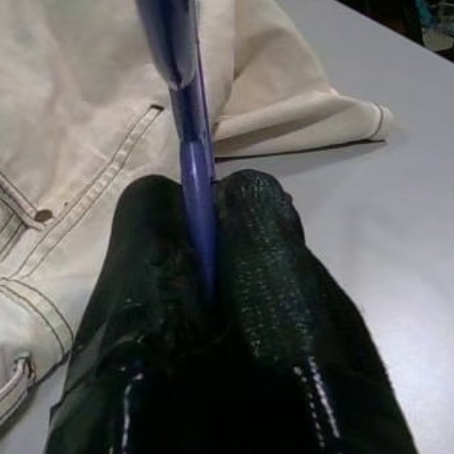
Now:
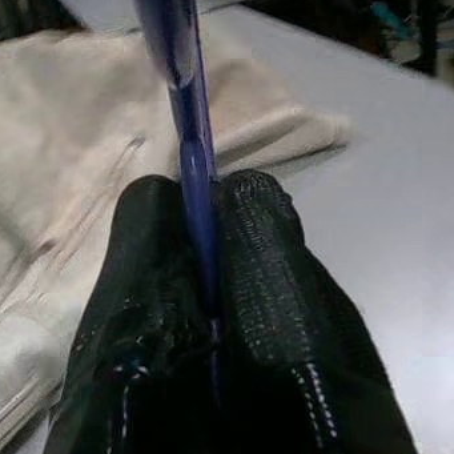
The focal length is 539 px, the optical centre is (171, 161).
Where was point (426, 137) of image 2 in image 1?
out of view
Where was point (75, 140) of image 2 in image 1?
[87, 96]
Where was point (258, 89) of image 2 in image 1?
[296, 65]
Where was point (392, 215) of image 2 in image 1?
[432, 229]
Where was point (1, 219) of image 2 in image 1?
out of view
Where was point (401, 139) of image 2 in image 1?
[446, 141]
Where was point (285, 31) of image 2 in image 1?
[323, 1]
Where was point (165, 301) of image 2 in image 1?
on the gripper
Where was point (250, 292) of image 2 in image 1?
on the gripper
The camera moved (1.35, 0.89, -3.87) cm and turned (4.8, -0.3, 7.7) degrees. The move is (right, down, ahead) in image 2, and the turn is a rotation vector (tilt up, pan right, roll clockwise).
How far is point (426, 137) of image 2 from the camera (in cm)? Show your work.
Same point in image 1: out of view, so can't triangulate
Depth ≈ 38.2 cm
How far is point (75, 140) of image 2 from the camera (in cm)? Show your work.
Same point in image 1: (87, 96)
Lens distortion: small
Without the rotation = (87, 96) rotated by (-4.8, 0.3, -7.7) degrees = (85, 153)
Disparity in y = 153 − 140 = 13 px
Pixels from centre = 153 − 161 = -8 px
Depth = (focal length × move down − pixels from centre × move ahead) / disparity = (539 × 0.89 − (-8) × (-3.87)) / 13 = (479.71 − 30.96) / 13 = 448.75 / 13 = 34.5 cm
